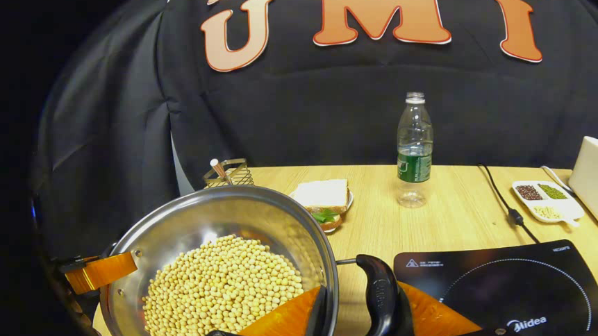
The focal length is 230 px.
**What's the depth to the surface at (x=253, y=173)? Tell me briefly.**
Approximately 69.2cm.

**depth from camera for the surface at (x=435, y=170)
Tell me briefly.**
Approximately 48.6cm.

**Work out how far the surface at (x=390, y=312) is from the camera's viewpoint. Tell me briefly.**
8.8cm from the camera.

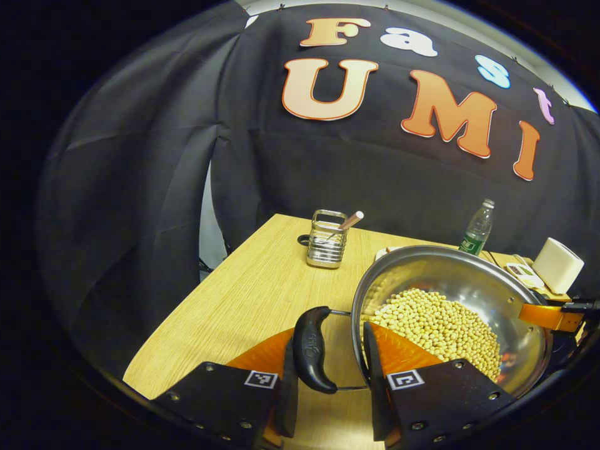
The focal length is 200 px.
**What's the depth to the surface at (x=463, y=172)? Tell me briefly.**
Approximately 49.3cm.

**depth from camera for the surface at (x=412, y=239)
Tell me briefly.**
Approximately 56.5cm.

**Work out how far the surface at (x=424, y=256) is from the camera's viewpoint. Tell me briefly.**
22.7cm from the camera.

